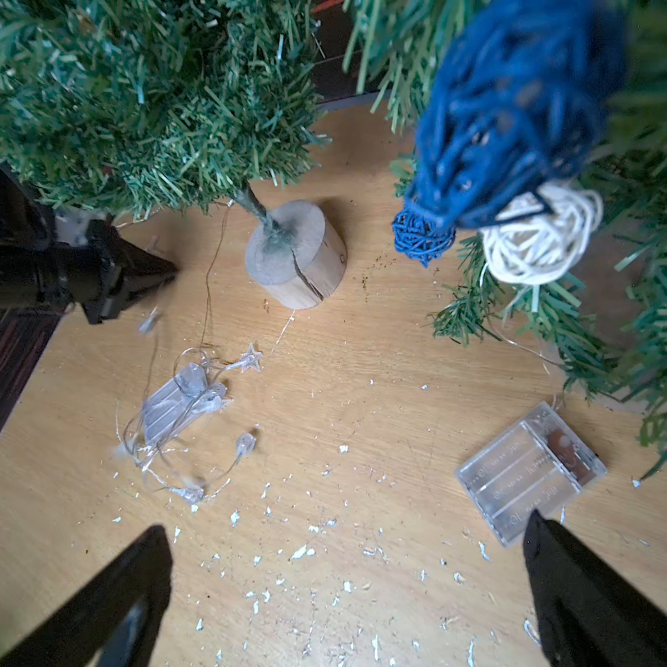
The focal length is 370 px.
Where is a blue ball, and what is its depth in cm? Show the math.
Pixel: (513, 119)
Opposite edges: (435, 81), (595, 144)
Size in the image = √((595 - 435)² + (144 - 81)²) = 172 px
Actual size ≈ 2.3 cm
Depth = focal length · actual size / size in the image = 370 · 2.3 / 172 = 4.9 cm
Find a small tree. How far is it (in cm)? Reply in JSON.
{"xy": [139, 105], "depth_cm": 19.3}
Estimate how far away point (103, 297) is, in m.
0.42
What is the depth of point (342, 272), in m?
0.39
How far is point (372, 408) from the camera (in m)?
0.32
